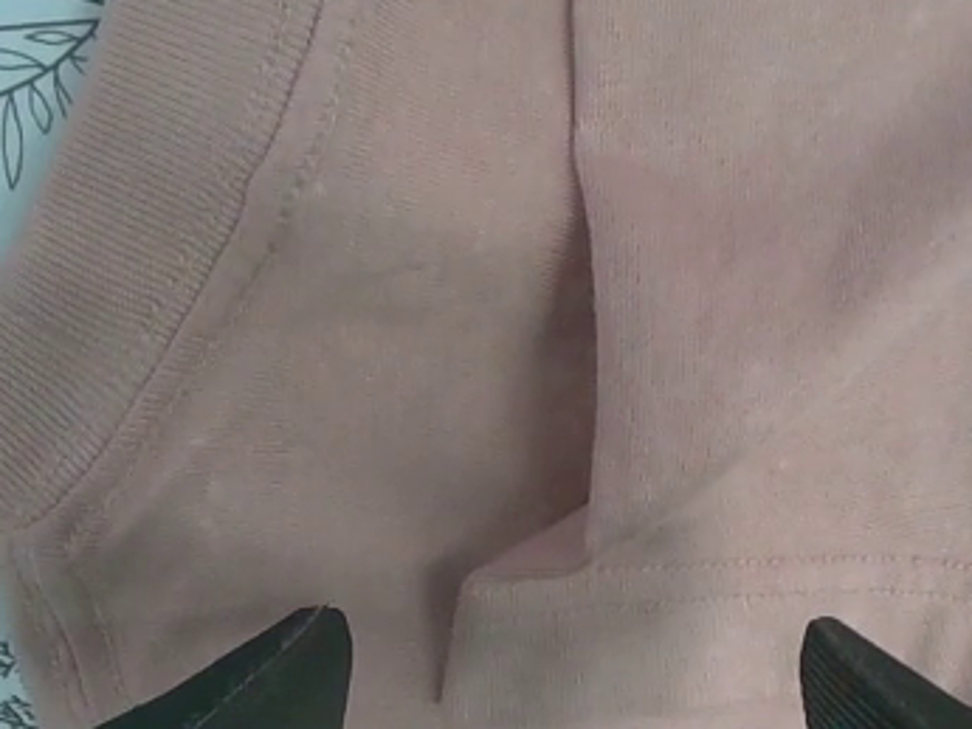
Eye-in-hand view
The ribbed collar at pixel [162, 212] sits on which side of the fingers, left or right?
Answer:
Left
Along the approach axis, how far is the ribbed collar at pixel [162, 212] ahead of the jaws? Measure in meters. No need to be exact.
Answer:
Approx. 0.03m
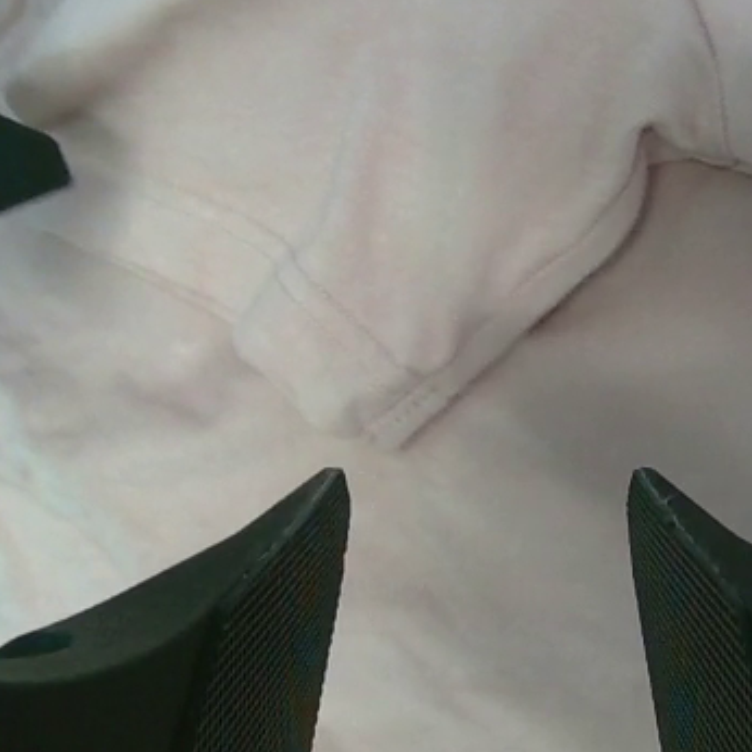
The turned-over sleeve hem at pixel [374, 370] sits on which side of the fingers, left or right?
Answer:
Left
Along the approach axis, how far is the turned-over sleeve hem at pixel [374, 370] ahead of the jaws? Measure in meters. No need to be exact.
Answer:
Approx. 0.06m
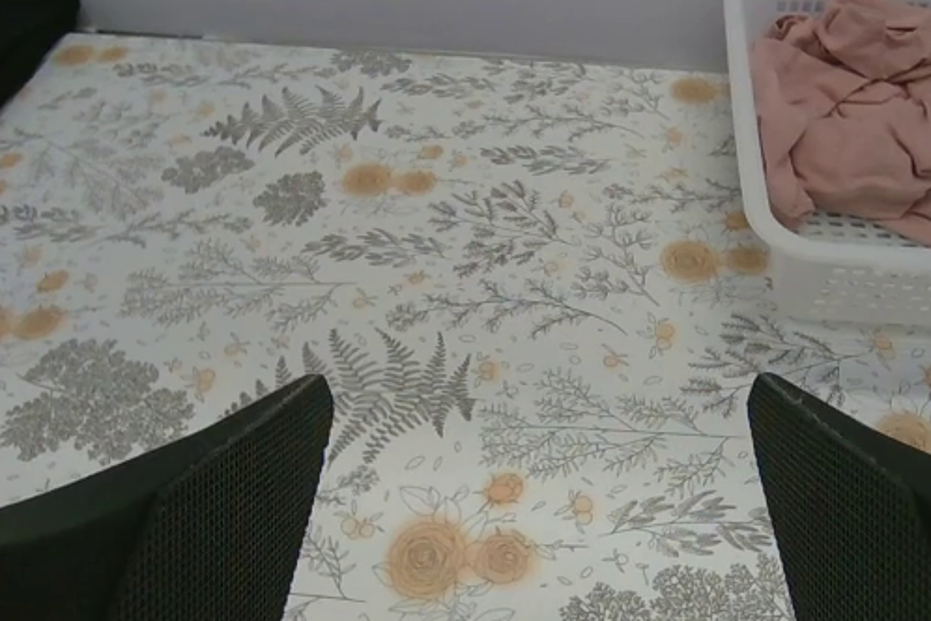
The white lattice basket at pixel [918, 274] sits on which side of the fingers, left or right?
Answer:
Right
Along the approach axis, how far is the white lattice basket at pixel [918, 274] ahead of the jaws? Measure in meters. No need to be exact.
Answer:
Approx. 0.17m
